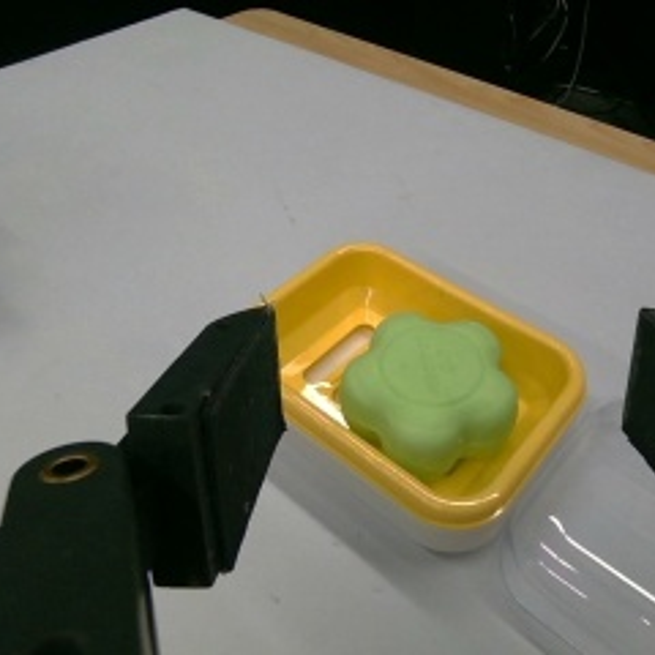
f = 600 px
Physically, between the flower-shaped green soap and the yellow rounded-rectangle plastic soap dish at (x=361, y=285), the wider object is the yellow rounded-rectangle plastic soap dish.
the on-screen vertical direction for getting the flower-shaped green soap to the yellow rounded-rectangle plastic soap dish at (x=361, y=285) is up
